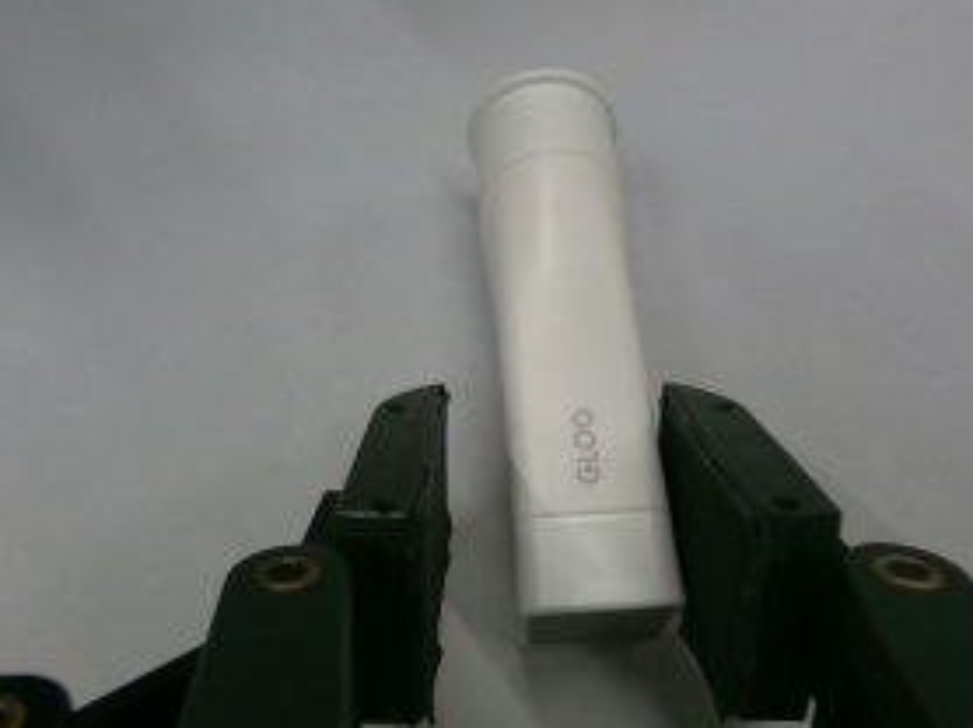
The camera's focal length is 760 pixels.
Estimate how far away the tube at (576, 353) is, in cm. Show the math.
Real size: about 1.9 cm
Edge pixels: (503, 361), (639, 347)
Size in the image = sqrt((639 - 503)^2 + (361 - 347)^2) = 137 px
Depth = focal length * real size / size in the image = 760 * 1.9 / 137 = 10.5 cm
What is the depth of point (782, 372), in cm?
12.4
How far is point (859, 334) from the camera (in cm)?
12.7
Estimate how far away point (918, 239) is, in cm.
13.7
